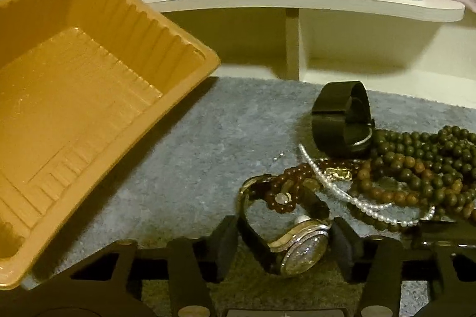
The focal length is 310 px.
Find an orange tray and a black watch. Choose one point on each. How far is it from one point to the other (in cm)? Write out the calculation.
Orange tray: pixel (64, 70), depth ≈ 25.4 cm
Black watch: pixel (342, 123), depth ≈ 19.3 cm
Offset in the image plane ≈ 27.0 cm
Depth offset = 25.4 − 19.3 = 6.1 cm
Distance = √(offset in the image plane² + depth offset²) = √(27.0² + 6.1²) = 27.7 cm
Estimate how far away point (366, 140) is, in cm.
21.7
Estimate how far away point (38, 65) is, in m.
0.237
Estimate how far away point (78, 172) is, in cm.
21.4
